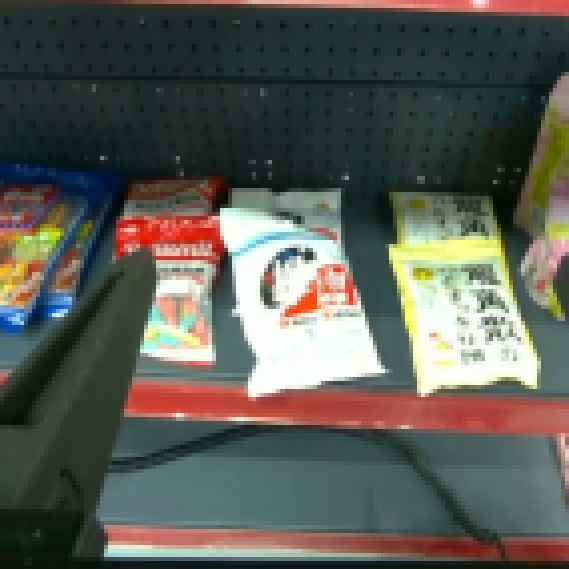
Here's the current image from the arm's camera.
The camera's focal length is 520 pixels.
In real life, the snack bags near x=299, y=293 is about 0.162 metres long.
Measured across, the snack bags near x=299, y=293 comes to 0.110 metres.
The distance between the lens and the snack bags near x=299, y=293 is 0.484 metres.
